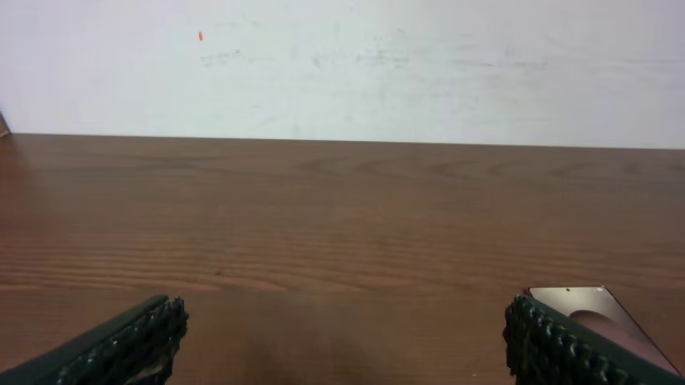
Q: How far forward must the end effector still travel before its fingertips draw even with the phone @ (594, 308) in m?
A: 0.16 meters
Q: How far should you strafe to line up with the phone @ (594, 308) in m?
A: 0.22 meters to the right
